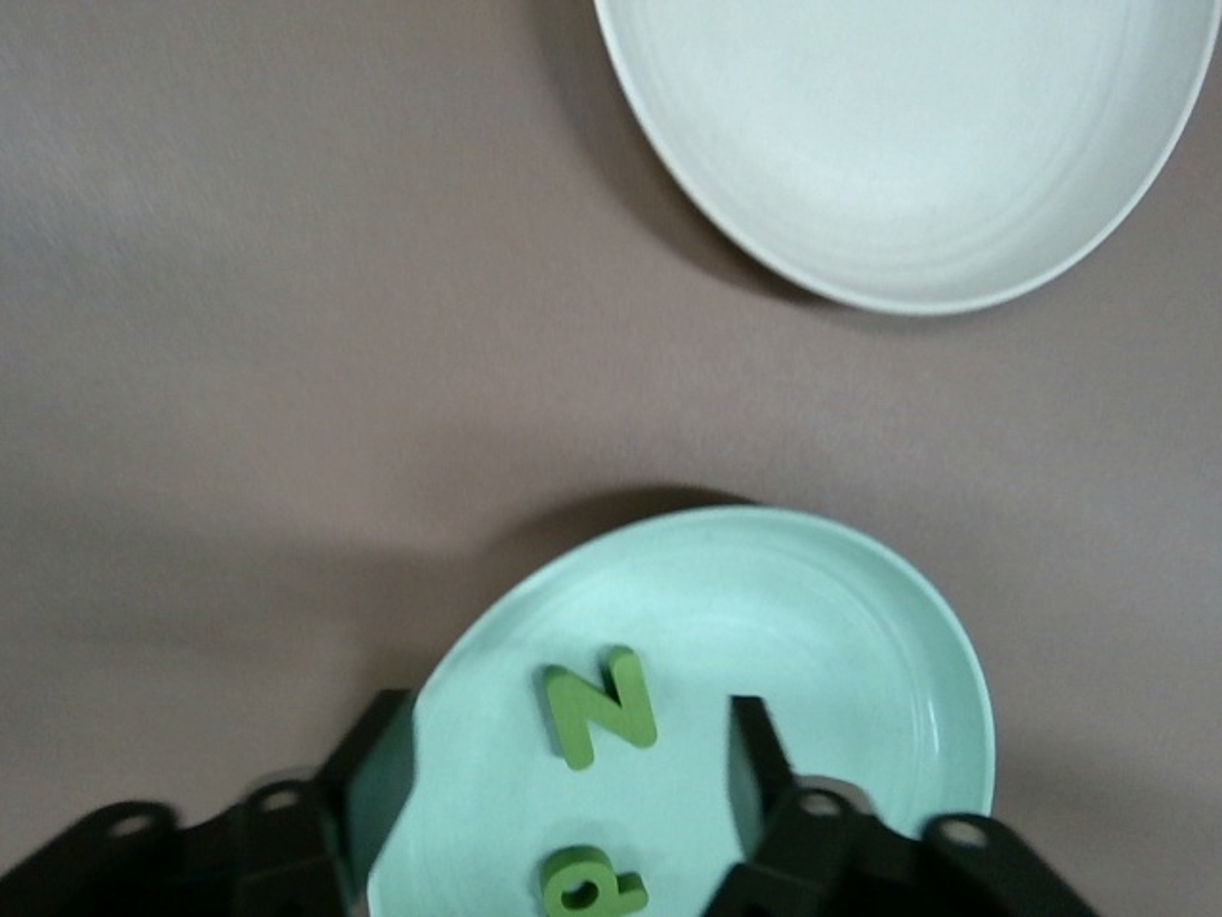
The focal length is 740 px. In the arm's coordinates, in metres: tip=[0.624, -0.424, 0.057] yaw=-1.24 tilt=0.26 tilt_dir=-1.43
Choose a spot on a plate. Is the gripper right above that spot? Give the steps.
Plate: at (862, 631)
Going straight down, the gripper lands at: (535, 657)
Error right in the image ≈ 0.107 m
Error up in the image ≈ -0.003 m
Image right, in the arm's axes = (cos(yaw), sin(yaw)) = (cos(-1.24), sin(-1.24)) = (0.325, -0.946)
Image up, in the arm's axes = (-sin(yaw), cos(yaw)) = (0.946, 0.325)
Move = error right × image right + error up × image up = 0.107 × (0.325, -0.946) + (-0.003) × (0.946, 0.325) = (0.032, -0.102) m
Goal = tip + move = (0.624, -0.424) + (0.032, -0.102) = (0.656, -0.526) m
Distance to move = √(0.032² + (-0.102)²) = 0.107 m
Lined up (within 0.02 m)? 0.107 ≥ 0.02, so no
